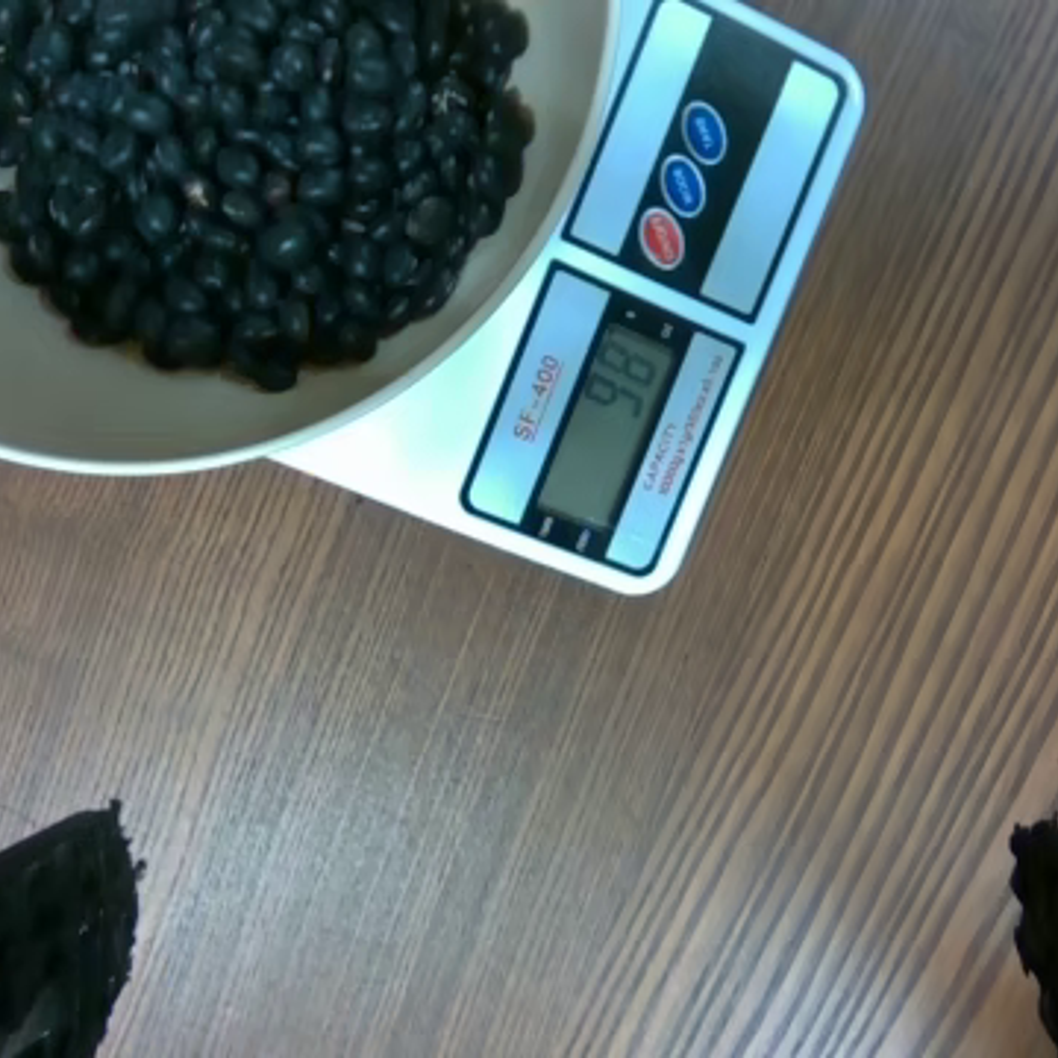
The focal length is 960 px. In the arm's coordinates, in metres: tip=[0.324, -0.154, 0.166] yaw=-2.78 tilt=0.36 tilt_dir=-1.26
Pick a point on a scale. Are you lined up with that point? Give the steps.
Scale: pixel (553, 445)
Where the gripper would land: (585, 592)
Gap right in the picture ≈ -0.009 m
Gap up in the picture ≈ 0.042 m
Picture right, in the arm's axes = (cos(yaw), sin(yaw)) = (cos(-2.78), sin(-2.78)) = (-0.935, -0.354)
Picture up, in the arm's axes = (-sin(yaw), cos(yaw)) = (0.354, -0.935)
Move = gap right × picture right + gap up × picture up = -0.009 × (-0.935, -0.354) + 0.042 × (0.354, -0.935) = (0.023, -0.036) m
Target = tip + move = (0.324, -0.154) + (0.023, -0.036) = (0.347, -0.190) m
Length of the move = √(0.023² + (-0.036)²) = 0.043 m
Lined up (within 0.02 m)? 0.043 ≥ 0.02, so no
